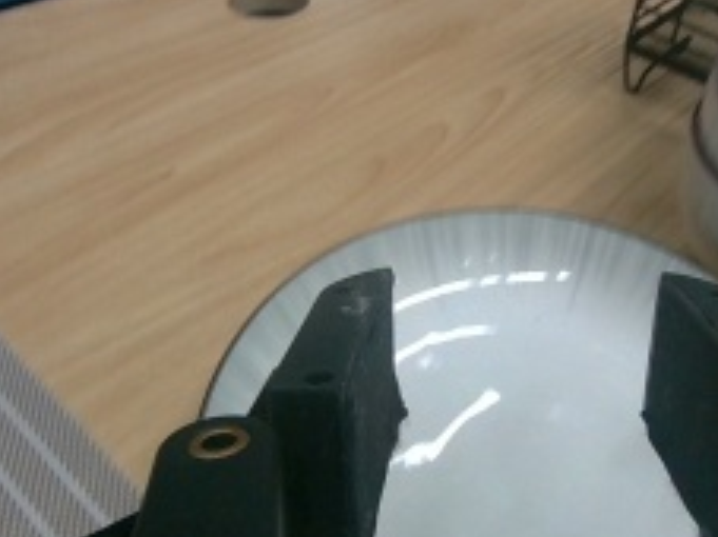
Operator: I need to know which is nearer the camera, the spot at [45, 415] or the spot at [131, 99].
Robot: The spot at [45, 415], it seems.
Operator: What's the depth of the spot at [513, 7] in this frame?
Robot: The spot at [513, 7] sits about 44.0 centimeters away.
Operator: Given the spot at [238, 453] and the spot at [703, 168], return the one closer to the camera.
Robot: The spot at [238, 453] is closer.
Operator: Say the depth of the spot at [333, 36].
Robot: Around 41.5 centimeters.
